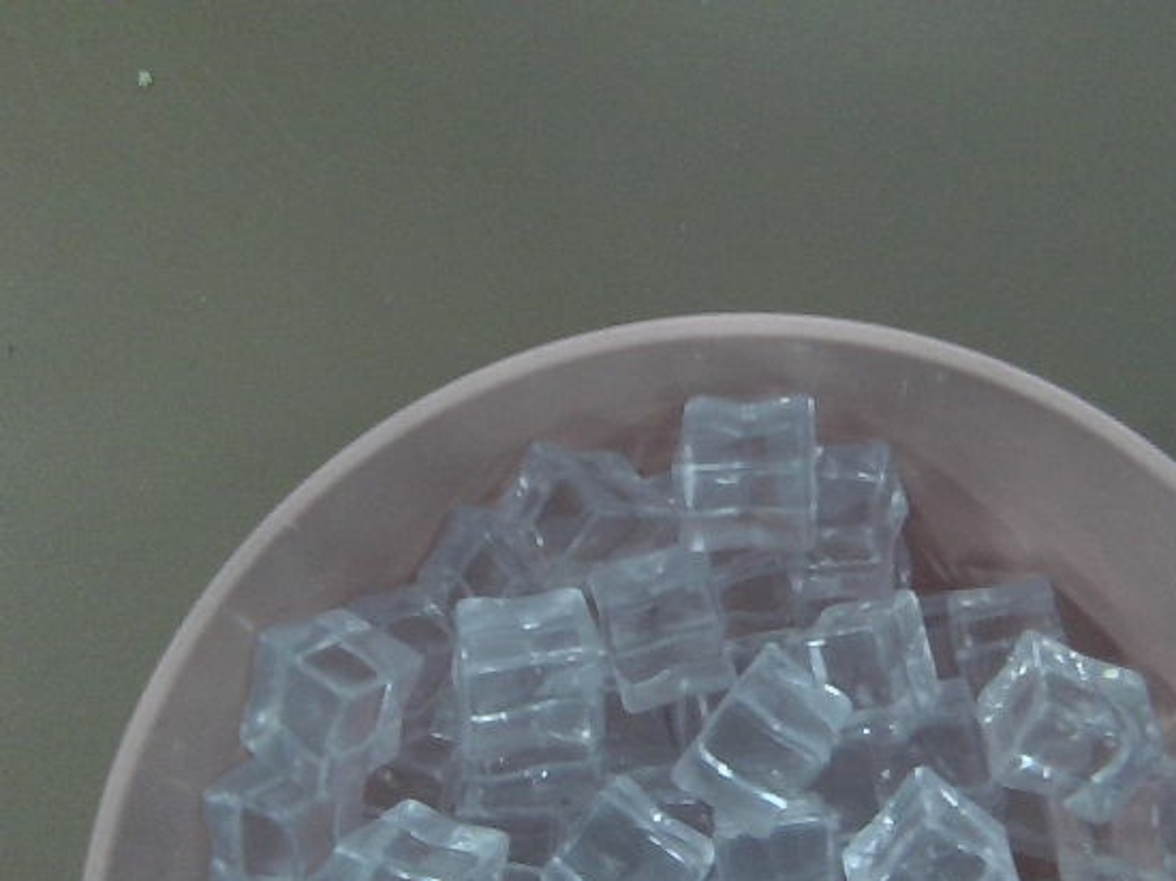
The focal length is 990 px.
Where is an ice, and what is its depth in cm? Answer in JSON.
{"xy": [1065, 717], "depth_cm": 17.2}
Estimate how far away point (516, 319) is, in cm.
25.3
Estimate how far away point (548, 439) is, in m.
0.17
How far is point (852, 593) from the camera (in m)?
0.19
